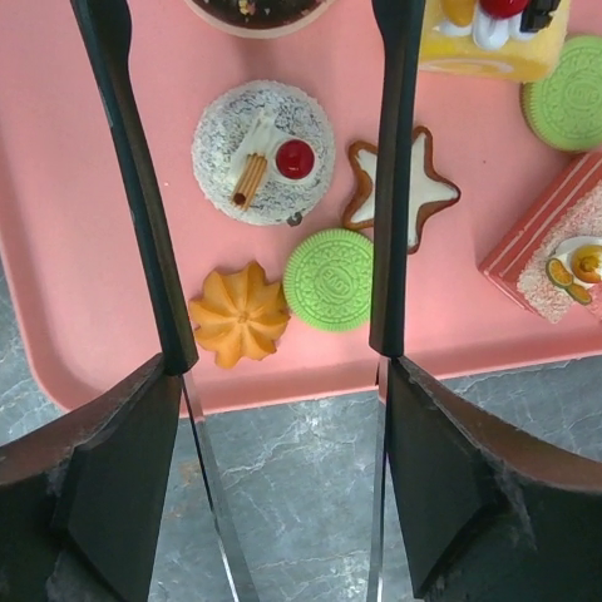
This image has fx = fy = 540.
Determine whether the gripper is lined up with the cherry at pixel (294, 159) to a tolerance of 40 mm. Yep.
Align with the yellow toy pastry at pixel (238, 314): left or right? Left.
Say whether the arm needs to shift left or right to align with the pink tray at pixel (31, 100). Left.
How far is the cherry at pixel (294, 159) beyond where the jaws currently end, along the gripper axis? Approximately 72 mm.
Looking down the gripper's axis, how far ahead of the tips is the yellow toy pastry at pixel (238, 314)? Approximately 55 mm.
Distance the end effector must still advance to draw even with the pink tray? Approximately 110 mm.
